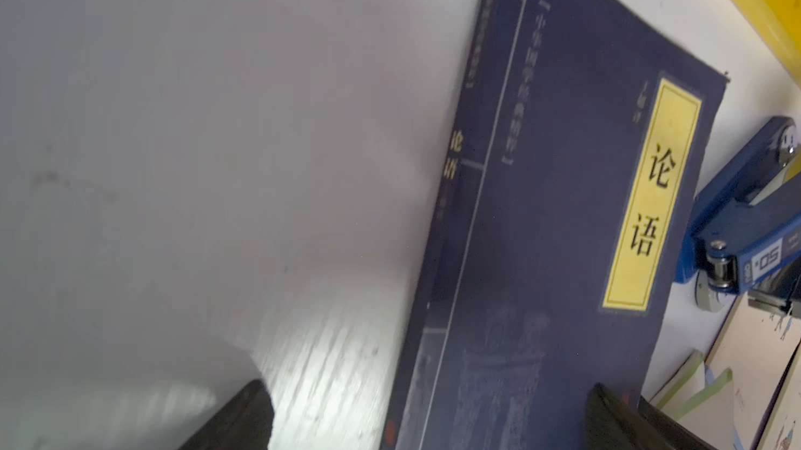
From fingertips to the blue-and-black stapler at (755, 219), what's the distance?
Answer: I'd put it at 19.4 cm.
